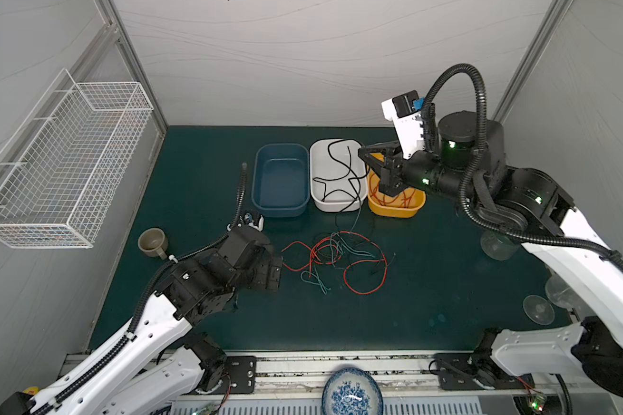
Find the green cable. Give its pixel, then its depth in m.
(334, 292), 0.868 m
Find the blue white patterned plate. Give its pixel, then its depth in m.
(352, 403), 0.710 m
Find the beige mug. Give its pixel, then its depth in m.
(152, 242), 0.930 m
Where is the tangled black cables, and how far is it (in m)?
(309, 297), 0.862 m
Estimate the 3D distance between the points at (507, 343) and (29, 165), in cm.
93.1
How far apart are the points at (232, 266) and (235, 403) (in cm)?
38.5
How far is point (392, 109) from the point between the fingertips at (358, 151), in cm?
11.4
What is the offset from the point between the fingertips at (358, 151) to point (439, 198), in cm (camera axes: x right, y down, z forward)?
9.6, 6.7, -12.0
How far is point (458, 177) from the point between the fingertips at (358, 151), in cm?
19.9
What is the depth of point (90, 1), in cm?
87.7
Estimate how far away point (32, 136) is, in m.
0.660
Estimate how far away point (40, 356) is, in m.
0.694
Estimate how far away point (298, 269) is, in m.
0.884
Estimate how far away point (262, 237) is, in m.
0.589
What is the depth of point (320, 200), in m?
0.991
